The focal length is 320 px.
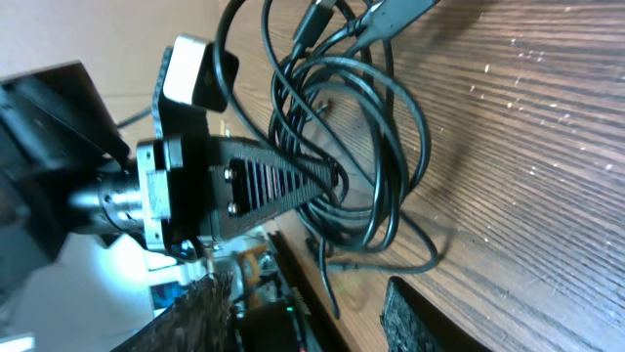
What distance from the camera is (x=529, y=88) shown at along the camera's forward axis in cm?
12.5

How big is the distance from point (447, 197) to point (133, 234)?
0.686ft

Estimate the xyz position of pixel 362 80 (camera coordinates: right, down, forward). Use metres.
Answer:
(0.026, -0.046, 0.154)

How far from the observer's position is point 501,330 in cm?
15.3

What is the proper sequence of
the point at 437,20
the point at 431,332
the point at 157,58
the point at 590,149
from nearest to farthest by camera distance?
1. the point at 431,332
2. the point at 590,149
3. the point at 437,20
4. the point at 157,58

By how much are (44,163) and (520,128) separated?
0.27 m

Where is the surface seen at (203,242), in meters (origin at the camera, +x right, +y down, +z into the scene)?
(-0.066, 0.042, 0.198)

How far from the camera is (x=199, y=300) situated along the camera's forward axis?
73 mm

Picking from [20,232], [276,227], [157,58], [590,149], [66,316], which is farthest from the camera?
[66,316]

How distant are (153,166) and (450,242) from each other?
0.17 metres

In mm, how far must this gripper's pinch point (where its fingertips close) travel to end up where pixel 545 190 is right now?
103

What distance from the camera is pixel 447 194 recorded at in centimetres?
17.2

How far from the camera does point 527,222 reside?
133mm

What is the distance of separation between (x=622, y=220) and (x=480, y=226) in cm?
5.6

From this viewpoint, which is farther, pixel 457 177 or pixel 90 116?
pixel 90 116

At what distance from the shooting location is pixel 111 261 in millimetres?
3275

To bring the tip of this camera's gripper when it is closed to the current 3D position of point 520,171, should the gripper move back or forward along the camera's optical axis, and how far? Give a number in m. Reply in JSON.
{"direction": "forward", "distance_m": 0.039}

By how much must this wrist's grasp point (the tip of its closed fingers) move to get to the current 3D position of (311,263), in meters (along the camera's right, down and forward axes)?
(0.002, 0.074, 0.292)

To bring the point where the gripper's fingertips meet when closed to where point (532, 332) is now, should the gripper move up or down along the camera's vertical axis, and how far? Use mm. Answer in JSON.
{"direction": "down", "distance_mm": 35}

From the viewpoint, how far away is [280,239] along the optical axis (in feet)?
1.60

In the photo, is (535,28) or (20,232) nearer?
(535,28)

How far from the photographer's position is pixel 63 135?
0.20m

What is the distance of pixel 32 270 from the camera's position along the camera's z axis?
20.7 centimetres

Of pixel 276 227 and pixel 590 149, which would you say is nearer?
pixel 590 149

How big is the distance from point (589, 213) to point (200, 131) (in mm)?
215

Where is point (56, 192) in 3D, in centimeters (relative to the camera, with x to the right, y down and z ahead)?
(-17.6, 1.2, 21.8)

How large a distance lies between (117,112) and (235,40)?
351mm
